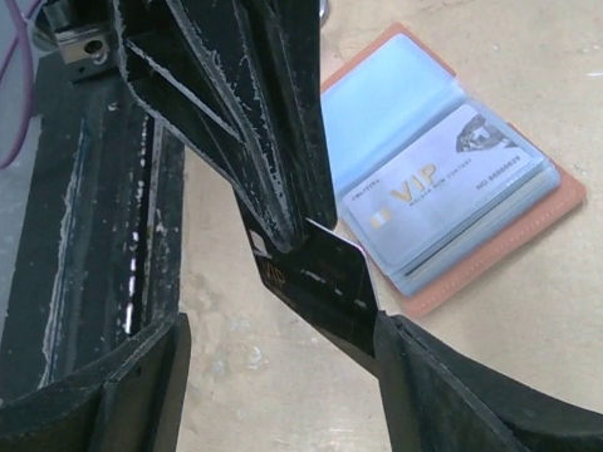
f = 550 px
The 3D distance between pixel 343,129 and pixel 584,347 comes to 7 in.
When pixel 102,190 and pixel 569,60 are compared by camera distance, the farther is pixel 102,190.
The distance of pixel 572,175 from pixel 457,158 is about 2 in.
The extra depth of pixel 358,103 over pixel 457,158 is 2 in.
The 3D distance between pixel 102,190 and pixel 358,103 comes to 8 in.
Pixel 343,129 has a depth from the camera of 13 in.
Along the camera's viewing axis, pixel 572,175 is 11 in out.
The camera depth at pixel 584,347 is 10 in.
